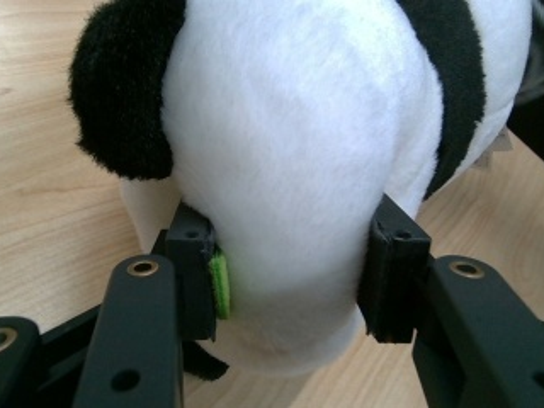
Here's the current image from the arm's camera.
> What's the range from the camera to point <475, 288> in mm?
~69 mm
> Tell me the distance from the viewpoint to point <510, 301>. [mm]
~65 mm
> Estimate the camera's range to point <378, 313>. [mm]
~83 mm
